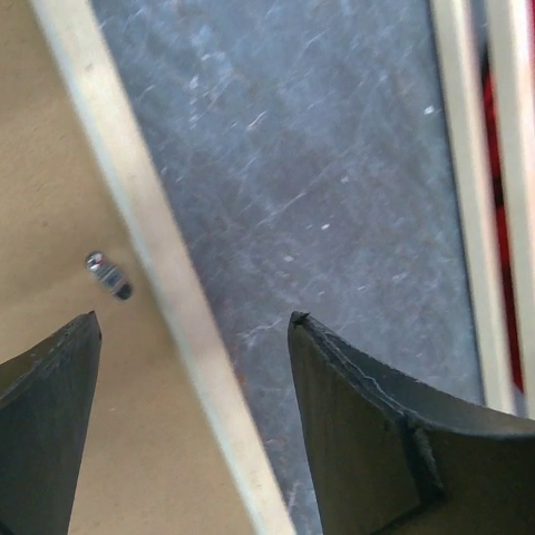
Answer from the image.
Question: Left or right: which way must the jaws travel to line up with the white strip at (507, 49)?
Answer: right

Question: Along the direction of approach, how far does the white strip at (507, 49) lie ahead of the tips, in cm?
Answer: roughly 14.4 centimeters

